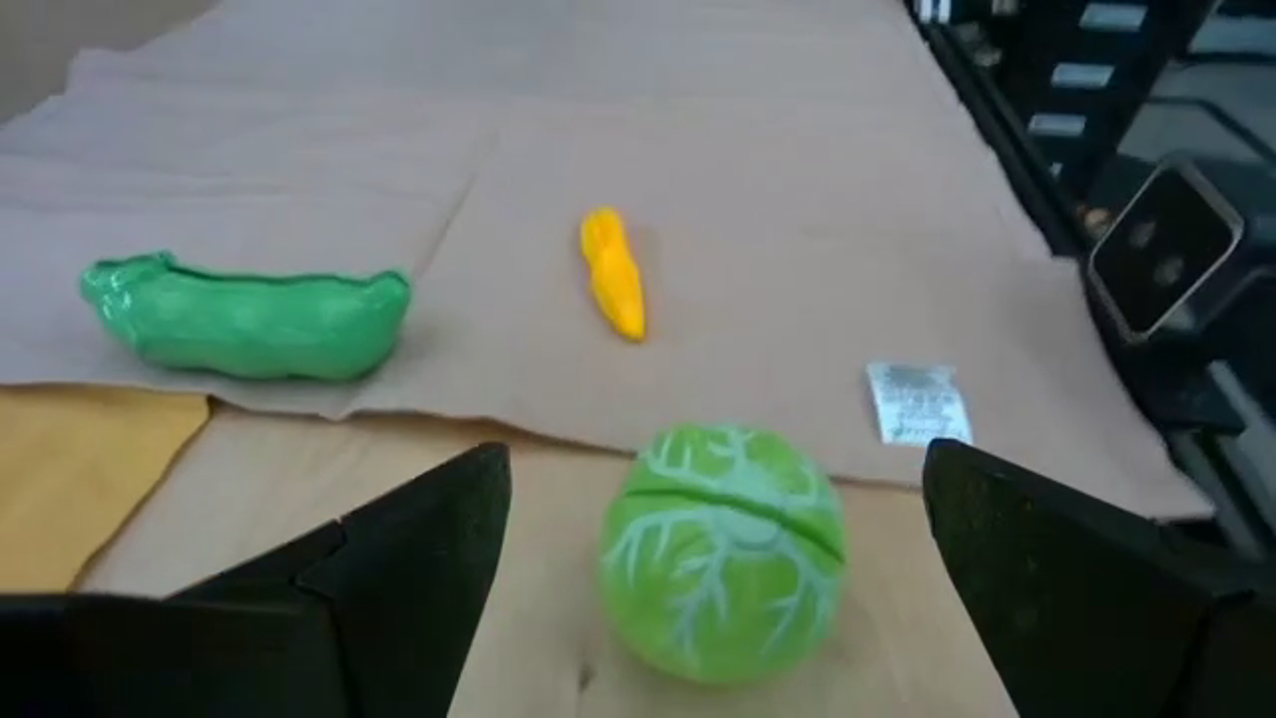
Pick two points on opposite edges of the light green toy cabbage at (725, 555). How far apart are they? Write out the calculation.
Physical size: about 4.4 cm
Endpoints: (603, 535), (841, 575)
Size in the image = sqrt((841 - 603)^2 + (575 - 535)^2) = 241 px
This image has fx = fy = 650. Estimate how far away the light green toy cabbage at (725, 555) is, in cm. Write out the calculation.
Distance = focal length * physical size / size in the image = 650 * 4.4 / 241 = 11.9 cm
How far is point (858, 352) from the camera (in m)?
0.203
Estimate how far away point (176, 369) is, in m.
0.186
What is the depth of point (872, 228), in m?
0.252
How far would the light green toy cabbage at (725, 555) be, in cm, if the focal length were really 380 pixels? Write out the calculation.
Distance = focal length * physical size / size in the image = 380 * 4.4 / 241 = 6.9 cm
